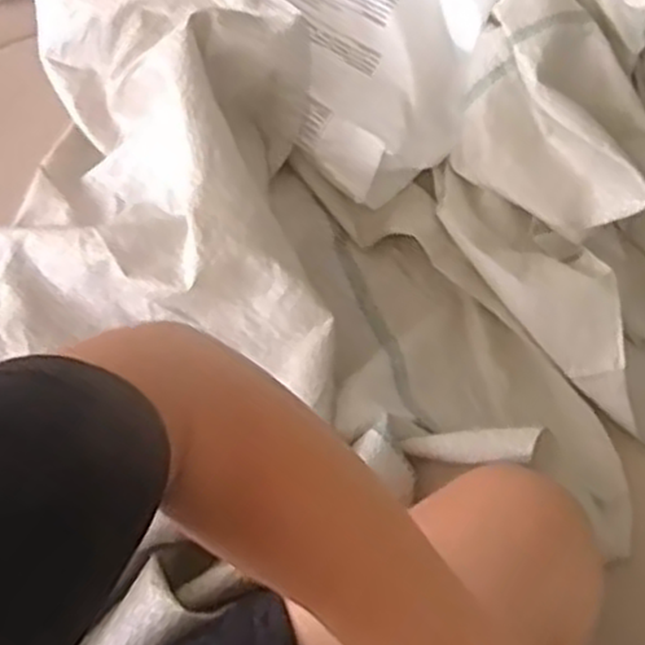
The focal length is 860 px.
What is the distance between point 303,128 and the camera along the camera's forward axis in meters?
0.81

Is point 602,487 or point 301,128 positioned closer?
point 602,487

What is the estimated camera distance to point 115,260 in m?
0.73

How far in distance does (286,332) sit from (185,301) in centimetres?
8.6

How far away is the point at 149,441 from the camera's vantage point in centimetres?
36.7

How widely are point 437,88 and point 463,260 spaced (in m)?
0.19

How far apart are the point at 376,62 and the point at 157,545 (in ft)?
1.63

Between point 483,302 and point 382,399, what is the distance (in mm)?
144

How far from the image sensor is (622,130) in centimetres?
77.9

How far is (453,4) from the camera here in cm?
81.5

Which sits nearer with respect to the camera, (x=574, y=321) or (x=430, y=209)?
(x=574, y=321)

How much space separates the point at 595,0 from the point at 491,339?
342 mm

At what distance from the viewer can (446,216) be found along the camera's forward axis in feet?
2.58

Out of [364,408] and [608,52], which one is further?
[608,52]

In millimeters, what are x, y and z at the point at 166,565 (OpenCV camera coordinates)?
(-105, 166, 630)

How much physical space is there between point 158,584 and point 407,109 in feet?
1.61

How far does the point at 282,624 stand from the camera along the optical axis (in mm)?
555

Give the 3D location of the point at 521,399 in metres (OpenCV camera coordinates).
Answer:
(0.173, 0.066, 0.736)

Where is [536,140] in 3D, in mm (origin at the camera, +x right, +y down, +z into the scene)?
(198, -168, 759)

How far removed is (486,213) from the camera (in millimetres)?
796

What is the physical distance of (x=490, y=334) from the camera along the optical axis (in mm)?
770
